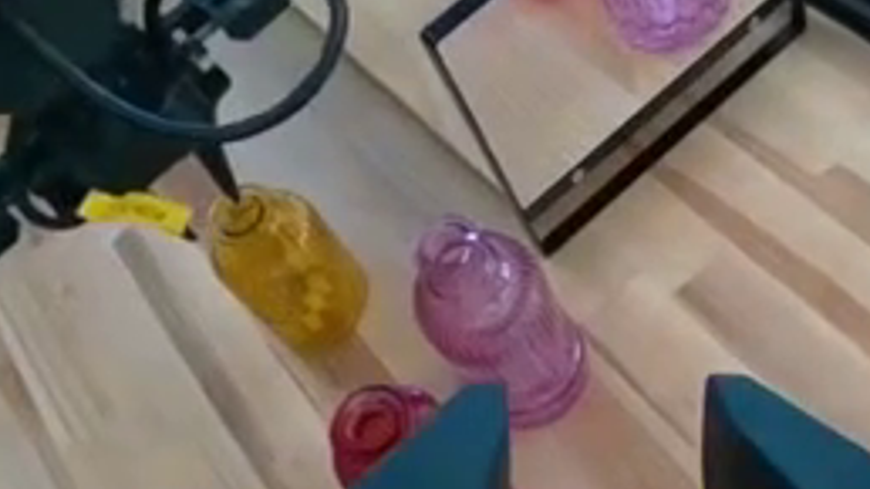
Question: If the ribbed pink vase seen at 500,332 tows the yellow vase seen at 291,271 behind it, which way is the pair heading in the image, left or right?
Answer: right

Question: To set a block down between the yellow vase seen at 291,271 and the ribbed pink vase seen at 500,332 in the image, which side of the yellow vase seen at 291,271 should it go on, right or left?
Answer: right

